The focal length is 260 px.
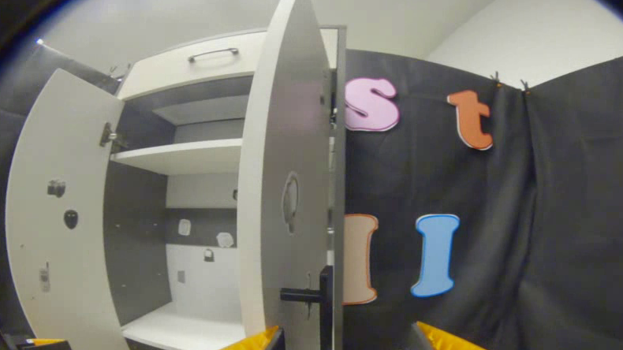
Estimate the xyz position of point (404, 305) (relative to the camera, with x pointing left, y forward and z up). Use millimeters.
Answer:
(-299, 669, -471)

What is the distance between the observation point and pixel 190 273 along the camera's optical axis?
0.664m

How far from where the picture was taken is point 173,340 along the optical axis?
0.374m

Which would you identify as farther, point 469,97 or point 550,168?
point 469,97

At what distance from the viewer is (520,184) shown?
0.599m

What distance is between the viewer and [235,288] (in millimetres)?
648

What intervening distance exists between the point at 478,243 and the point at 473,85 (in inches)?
26.67

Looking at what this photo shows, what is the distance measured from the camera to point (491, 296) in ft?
1.895

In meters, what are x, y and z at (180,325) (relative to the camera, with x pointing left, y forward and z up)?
(0.351, 0.463, -0.399)

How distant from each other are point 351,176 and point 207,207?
44.5 centimetres

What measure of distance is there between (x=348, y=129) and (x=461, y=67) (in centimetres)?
117.6

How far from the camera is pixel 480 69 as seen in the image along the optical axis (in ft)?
3.648

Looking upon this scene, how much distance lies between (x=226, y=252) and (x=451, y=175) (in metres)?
0.735

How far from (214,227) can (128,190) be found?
28.7 centimetres

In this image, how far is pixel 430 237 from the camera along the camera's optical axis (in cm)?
68.3

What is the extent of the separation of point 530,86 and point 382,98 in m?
0.736

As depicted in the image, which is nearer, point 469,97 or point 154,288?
point 154,288

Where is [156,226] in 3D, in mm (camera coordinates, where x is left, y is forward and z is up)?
(478, 652, -149)

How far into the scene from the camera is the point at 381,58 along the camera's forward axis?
877 mm

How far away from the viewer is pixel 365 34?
166.7 cm
